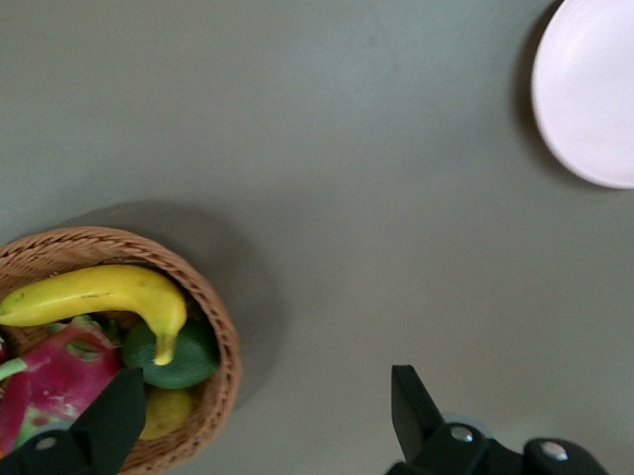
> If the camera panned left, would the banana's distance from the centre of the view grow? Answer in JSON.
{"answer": "no"}
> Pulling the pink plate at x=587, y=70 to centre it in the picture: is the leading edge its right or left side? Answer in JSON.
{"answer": "left"}
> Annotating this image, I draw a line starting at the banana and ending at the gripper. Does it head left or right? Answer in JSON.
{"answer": "right"}
